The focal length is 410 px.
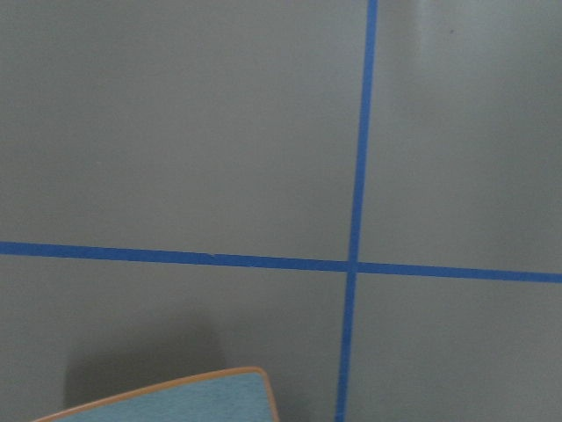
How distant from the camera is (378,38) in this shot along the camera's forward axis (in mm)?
404

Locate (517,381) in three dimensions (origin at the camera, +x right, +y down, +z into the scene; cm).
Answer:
(26.0, 18.5, 44.7)

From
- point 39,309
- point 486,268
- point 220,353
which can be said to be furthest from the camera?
point 486,268

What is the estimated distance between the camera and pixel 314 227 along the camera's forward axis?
0.39 m

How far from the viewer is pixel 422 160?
416 millimetres

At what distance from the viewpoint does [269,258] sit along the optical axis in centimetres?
37.5

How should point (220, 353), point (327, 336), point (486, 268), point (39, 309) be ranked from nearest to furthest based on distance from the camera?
point (39, 309)
point (220, 353)
point (327, 336)
point (486, 268)

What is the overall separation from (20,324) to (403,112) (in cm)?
39.1

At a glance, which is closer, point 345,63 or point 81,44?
point 81,44

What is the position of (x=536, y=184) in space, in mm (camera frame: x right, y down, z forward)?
(284, -32, 453)

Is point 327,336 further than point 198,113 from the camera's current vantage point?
Yes

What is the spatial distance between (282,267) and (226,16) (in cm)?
23.3

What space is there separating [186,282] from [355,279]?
16.0 centimetres

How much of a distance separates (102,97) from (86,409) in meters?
0.24

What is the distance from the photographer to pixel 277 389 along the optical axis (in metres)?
0.38

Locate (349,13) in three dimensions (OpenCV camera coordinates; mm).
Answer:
(67, -193, 396)

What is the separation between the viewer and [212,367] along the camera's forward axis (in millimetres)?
362

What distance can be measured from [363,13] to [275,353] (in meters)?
0.34

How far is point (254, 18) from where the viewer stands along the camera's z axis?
0.37 metres

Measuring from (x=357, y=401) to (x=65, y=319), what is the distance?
276mm

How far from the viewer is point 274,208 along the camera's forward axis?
1.234ft

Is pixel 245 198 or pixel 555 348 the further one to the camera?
pixel 555 348

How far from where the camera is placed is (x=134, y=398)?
289 mm
